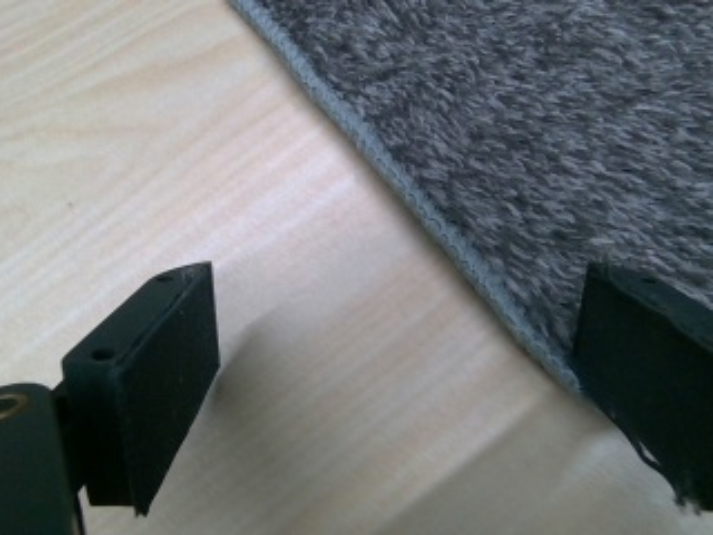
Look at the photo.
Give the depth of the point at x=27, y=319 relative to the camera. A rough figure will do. 0.12 m.
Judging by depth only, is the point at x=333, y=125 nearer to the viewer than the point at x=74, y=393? No.
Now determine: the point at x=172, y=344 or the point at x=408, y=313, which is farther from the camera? The point at x=408, y=313.
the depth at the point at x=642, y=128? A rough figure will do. 0.12 m.
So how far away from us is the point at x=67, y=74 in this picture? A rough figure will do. 0.14 m.
